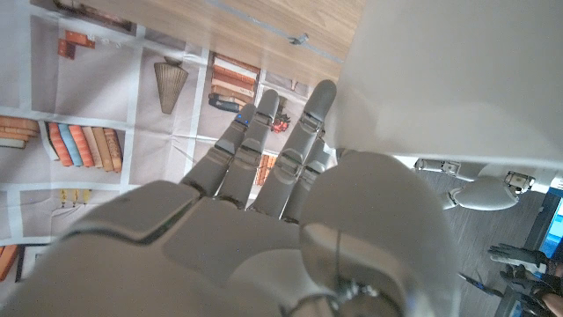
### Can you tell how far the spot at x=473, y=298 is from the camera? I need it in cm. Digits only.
162.7

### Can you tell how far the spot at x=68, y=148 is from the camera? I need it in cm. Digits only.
47.2

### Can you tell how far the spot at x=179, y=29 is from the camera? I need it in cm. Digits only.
43.3

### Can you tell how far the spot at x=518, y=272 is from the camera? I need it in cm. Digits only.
133.5

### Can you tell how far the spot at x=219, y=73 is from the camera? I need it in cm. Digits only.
56.9

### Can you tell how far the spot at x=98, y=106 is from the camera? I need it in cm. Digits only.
47.9

